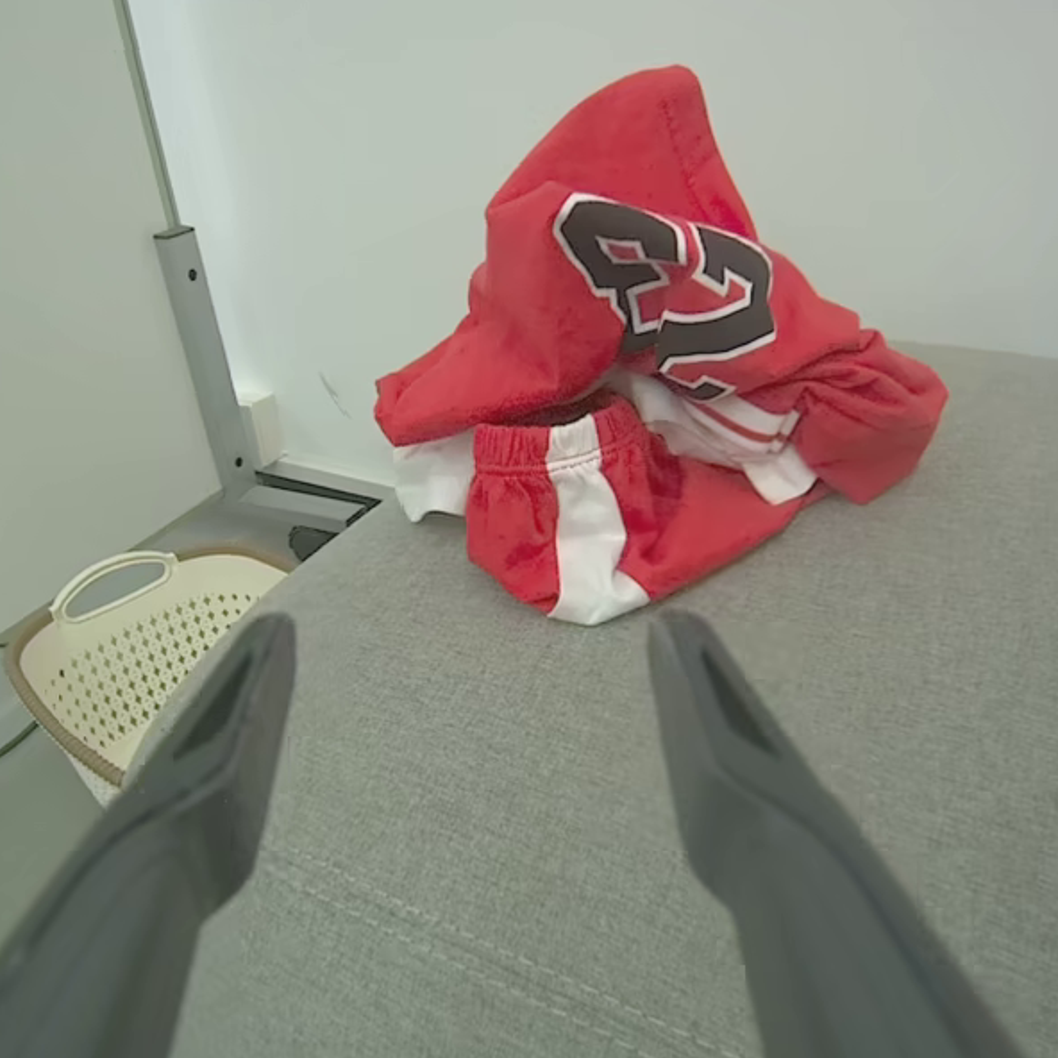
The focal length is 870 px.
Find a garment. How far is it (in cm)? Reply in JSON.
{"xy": [638, 308], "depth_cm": 30.4}
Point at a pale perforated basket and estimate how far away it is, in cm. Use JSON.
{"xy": [97, 656], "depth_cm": 78.9}
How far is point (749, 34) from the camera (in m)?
0.64
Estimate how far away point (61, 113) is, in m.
0.78
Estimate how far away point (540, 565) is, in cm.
33.0
